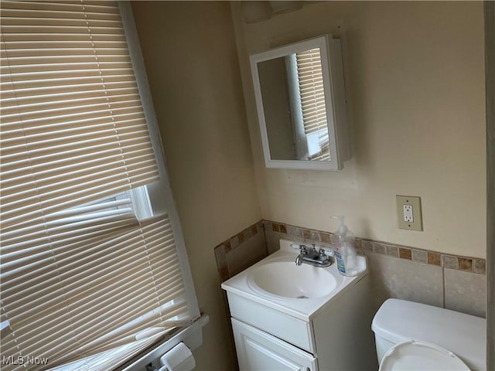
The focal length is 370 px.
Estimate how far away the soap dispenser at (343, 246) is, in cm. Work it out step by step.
Edge pixels: (338, 216), (349, 276)
Physical size ≈ 26.0 cm
Size in the image = √((349 - 338)² + (276 - 216)²) = 61 px
Depth = focal length · physical size / size in the image = 370 · 26.0 / 61 = 157.7 cm
